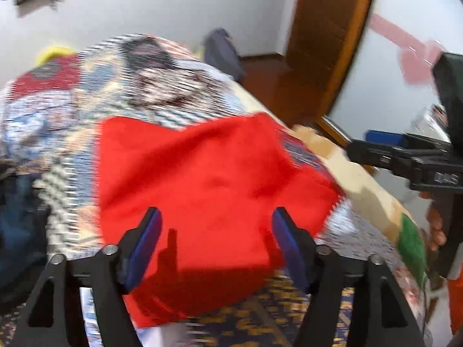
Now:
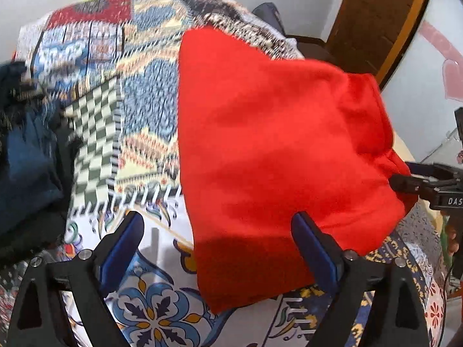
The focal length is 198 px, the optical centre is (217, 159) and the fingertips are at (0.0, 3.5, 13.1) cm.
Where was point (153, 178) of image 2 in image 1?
[99, 240]
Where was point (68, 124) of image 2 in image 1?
[38, 193]
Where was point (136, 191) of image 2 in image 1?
[90, 249]
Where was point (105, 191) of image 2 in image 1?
[69, 250]
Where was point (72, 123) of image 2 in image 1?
[41, 192]
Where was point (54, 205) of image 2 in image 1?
[38, 262]
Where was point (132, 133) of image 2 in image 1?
[82, 206]
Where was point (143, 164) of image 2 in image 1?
[91, 230]
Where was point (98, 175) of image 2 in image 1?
[62, 238]
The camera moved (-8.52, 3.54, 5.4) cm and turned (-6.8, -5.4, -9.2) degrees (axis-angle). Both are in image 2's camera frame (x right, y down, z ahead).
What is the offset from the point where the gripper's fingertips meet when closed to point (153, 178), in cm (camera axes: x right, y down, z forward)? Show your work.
In image 1: (99, 240)
Lens distortion: too large to triangulate
Depth ≈ 16.6 cm
Right of the camera ≈ -5.5 cm
Down from the camera ≈ 1.7 cm
Offset = (right, down, depth) − fingertips = (-5.5, 1.7, 16.6) − (0.0, 3.5, 13.1) = (-5.5, -1.8, 3.5) cm
Is that point where the fingertips would close? no
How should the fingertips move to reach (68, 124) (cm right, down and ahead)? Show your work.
In image 1: (38, 193)
Lens distortion: too large to triangulate
Depth ≈ 23.2 cm
Right of the camera ≈ -22.4 cm
Down from the camera ≈ -5.4 cm
Offset = (right, down, depth) − fingertips = (-22.4, -5.4, 23.2) − (0.0, 3.5, 13.1) = (-22.4, -8.9, 10.1) cm
Is that point where the fingertips would close? no
